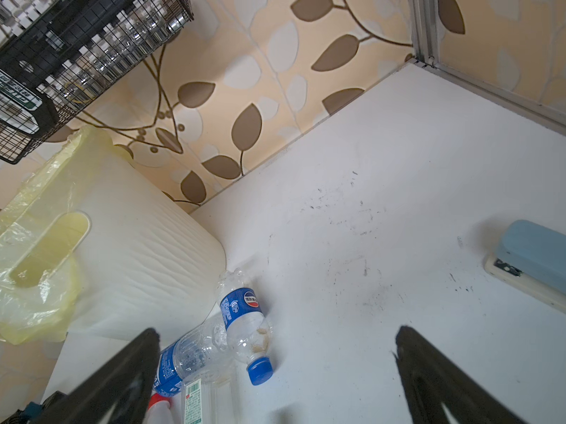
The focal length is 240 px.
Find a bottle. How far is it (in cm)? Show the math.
Location: (247, 329)
Edge pixels: (226, 335), (265, 319)
Span in the image = √((265 - 226)² + (335 - 319)²) = 42 px
Physical span ≈ 5.7 cm
Depth = focal length · physical span / span in the image = 240 · 5.7 / 42 = 32.6 cm
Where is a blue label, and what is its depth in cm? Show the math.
Location: (238, 304)
Edge pixels: (222, 314), (255, 296)
Span in the image = √((255 - 222)² + (314 - 296)²) = 38 px
Physical span ≈ 5.4 cm
Depth = focal length · physical span / span in the image = 240 · 5.4 / 38 = 34.1 cm
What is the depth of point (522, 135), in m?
0.318
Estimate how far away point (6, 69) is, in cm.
29.9
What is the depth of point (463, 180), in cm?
32.9
